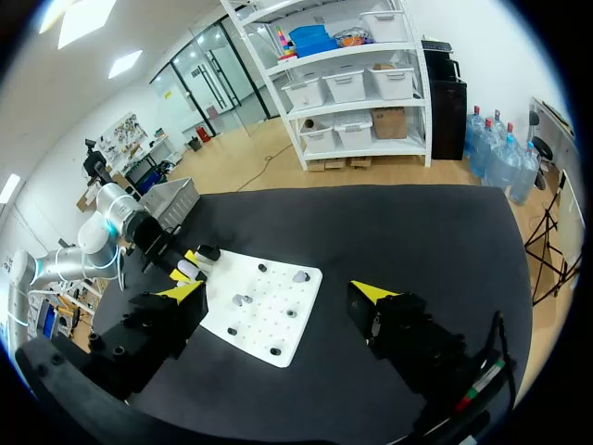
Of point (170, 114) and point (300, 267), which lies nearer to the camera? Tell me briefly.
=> Weighing point (170, 114) against point (300, 267) for camera distance, the nearer is point (300, 267).
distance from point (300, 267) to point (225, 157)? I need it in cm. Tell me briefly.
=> Straight-line distance, point (300, 267) to point (225, 157): 295.2 centimetres.
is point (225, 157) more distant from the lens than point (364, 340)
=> Yep
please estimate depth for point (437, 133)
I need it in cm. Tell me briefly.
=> From the lens, point (437, 133) is about 109.1 centimetres away.
